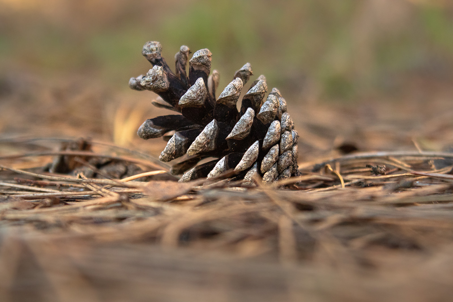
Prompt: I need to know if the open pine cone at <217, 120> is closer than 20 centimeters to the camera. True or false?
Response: True.

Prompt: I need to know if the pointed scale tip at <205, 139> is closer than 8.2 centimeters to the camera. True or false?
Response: False.

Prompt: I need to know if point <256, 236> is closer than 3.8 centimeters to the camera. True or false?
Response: False.

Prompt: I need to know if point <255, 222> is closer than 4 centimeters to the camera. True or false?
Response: False.

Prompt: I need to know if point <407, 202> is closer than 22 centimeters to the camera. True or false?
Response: True.

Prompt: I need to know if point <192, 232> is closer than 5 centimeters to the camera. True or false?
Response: False.

